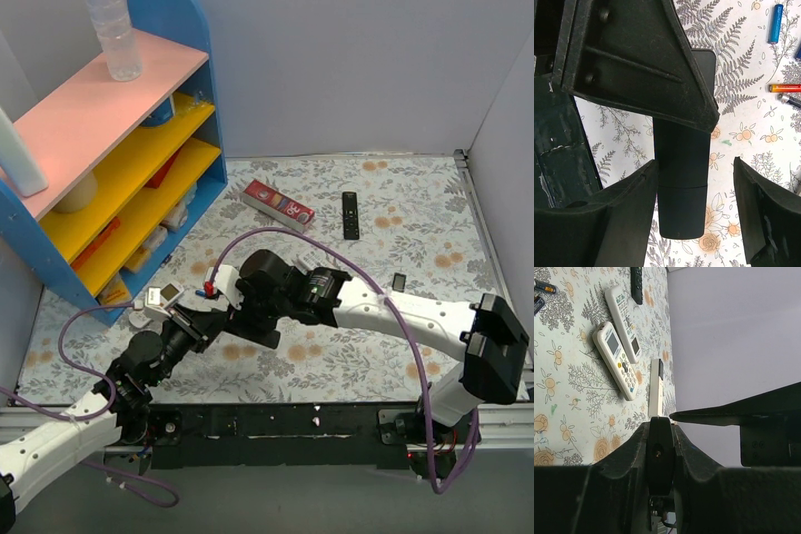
TCP lateral offset to the slim black bar-shaped remote at (681, 183) = 1 centimetre to the left
